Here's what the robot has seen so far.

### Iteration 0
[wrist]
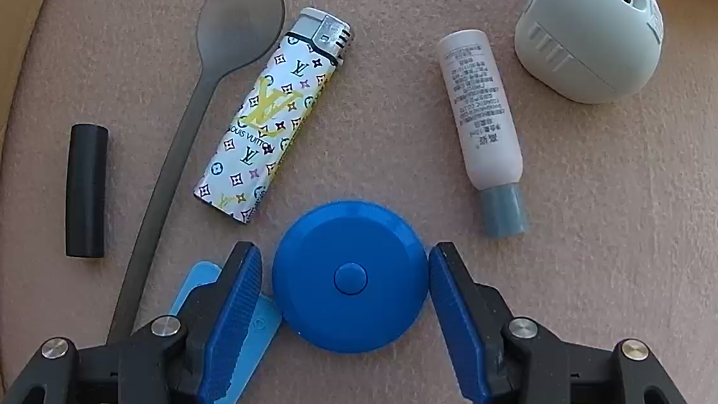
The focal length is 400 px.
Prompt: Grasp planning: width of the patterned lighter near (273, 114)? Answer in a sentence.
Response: I'd say 22 mm.


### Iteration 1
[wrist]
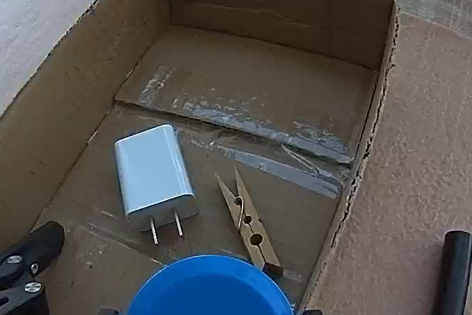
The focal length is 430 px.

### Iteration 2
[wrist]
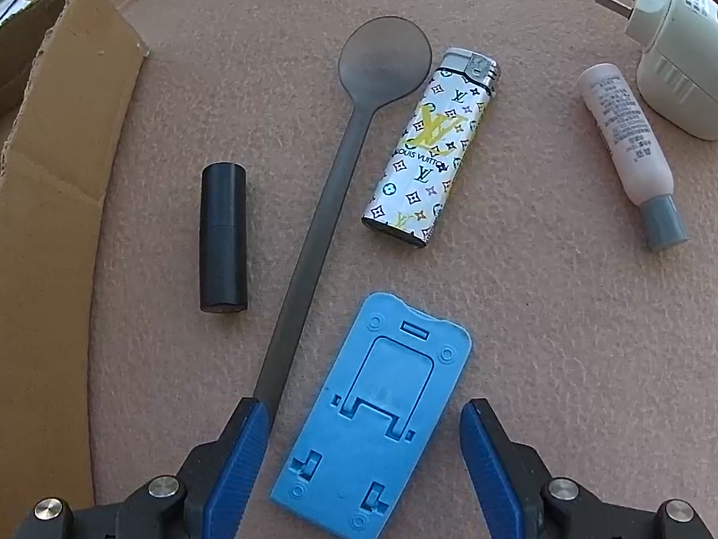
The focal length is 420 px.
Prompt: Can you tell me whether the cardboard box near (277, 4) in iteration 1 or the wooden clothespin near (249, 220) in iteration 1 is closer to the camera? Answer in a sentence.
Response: The nearer one is the wooden clothespin.

